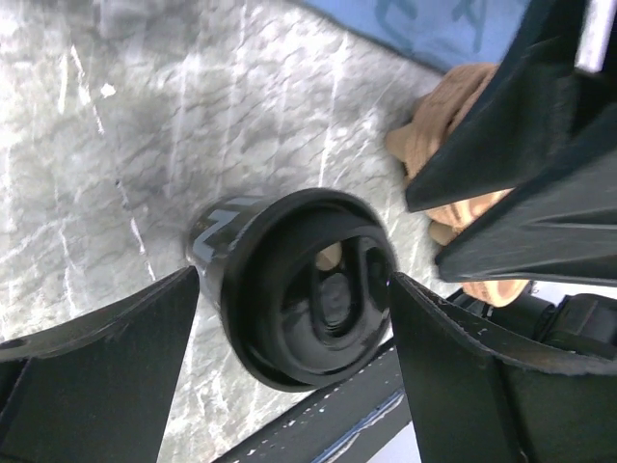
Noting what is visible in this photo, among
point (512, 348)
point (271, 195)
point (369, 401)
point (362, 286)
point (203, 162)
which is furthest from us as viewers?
point (369, 401)

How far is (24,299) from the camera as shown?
0.181m

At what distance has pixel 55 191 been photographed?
0.585 ft

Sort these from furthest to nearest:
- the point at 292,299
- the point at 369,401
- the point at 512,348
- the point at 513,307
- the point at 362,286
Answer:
the point at 513,307, the point at 369,401, the point at 362,286, the point at 292,299, the point at 512,348

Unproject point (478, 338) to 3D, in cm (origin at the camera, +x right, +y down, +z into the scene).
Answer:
(3.8, 2.3, 8.3)

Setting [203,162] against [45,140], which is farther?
[203,162]

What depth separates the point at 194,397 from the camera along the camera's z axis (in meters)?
0.252

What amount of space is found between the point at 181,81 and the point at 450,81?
0.175m

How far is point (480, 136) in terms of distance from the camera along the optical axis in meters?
0.169

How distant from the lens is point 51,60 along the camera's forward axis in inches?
6.54

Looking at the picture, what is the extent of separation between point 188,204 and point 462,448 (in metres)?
0.183

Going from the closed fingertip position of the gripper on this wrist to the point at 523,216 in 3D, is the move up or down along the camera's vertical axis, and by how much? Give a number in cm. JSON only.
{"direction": "up", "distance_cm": 2.4}

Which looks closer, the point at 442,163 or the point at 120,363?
the point at 120,363

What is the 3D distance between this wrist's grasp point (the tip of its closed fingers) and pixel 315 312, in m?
0.017

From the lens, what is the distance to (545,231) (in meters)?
0.129

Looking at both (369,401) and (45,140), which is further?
(369,401)

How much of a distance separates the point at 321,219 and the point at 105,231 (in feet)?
0.388

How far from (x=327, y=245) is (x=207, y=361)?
151mm

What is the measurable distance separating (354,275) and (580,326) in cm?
32.8

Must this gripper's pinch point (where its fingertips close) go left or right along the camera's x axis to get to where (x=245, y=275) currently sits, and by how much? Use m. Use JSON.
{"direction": "left", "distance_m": 0.018}

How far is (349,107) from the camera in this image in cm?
27.1

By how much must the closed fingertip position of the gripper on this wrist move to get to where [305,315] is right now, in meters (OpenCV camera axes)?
(0.005, 0.015, 0.000)

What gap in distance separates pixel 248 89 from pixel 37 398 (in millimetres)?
198

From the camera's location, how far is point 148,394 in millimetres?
105

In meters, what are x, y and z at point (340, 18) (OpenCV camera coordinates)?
(0.022, -0.139, 0.242)

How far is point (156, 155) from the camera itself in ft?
0.661

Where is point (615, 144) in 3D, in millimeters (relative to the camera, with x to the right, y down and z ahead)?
(88, -26, 107)
